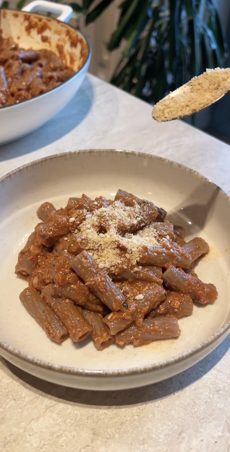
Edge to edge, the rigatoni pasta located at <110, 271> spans 16.8 centimeters.
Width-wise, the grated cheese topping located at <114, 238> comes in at 7.4 centimeters.
